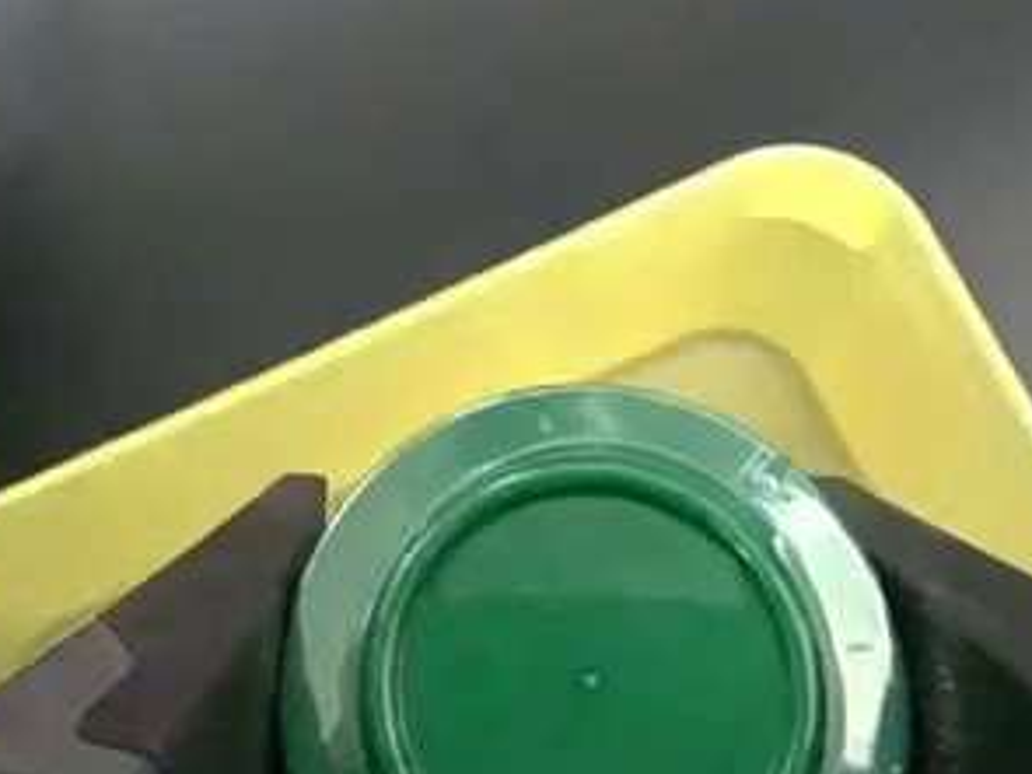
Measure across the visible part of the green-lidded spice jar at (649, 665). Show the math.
Actual span ≈ 4.3 cm
Edge pixels: (285, 665), (897, 665)
Apparent span = 897 − 285 = 612 px
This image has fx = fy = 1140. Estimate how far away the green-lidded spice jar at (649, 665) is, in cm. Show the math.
Depth = focal length × actual span / apparent span = 1140 × 4.3 / 612 = 8.0 cm
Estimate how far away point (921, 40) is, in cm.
23.5
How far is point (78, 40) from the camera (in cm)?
25.7
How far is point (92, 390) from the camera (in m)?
0.24
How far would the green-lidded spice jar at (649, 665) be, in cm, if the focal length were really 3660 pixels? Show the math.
Depth = focal length × actual span / apparent span = 3660 × 4.3 / 612 = 25.7 cm
